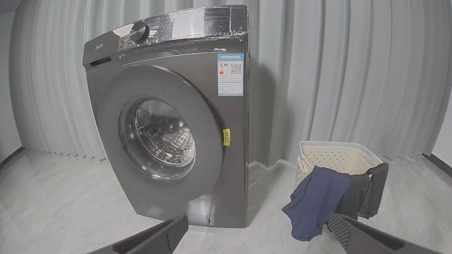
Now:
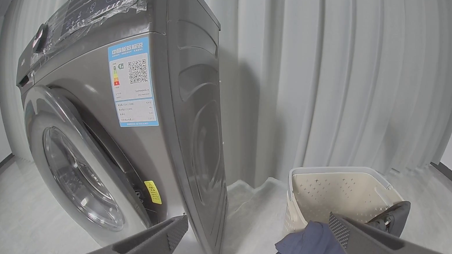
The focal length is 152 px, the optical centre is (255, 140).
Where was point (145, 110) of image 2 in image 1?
[237, 88]
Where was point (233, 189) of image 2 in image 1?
[251, 167]
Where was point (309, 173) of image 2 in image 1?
[313, 146]
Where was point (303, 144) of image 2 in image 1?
[308, 130]
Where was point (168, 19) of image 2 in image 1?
[248, 45]
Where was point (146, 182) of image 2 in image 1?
[224, 130]
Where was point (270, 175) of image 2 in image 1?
[280, 157]
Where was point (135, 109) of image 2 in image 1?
[230, 87]
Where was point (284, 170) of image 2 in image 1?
[292, 152]
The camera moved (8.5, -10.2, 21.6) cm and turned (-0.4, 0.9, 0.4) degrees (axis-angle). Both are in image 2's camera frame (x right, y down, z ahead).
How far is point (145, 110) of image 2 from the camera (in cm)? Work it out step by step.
Same point in image 1: (237, 88)
Lens distortion: too large to triangulate
Depth by eye ≈ 16.4 cm
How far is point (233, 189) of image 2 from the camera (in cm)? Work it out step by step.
Same point in image 1: (251, 167)
Lens distortion: small
With the camera's turn undone = (251, 167) rotated by (0.4, -0.9, -0.4) degrees = (249, 166)
Shift in y = 166 - 189 = -23 px
Pixels from centre = 166 - 140 = 26 px
Depth = (focal length · move down - pixels from centre · move ahead) / shift = (152 · (-10.2) - 26 · 21.6) / (-23) = (-1550.4 - 561.6) / (-23) = -2112 / (-23) = 91.8 cm
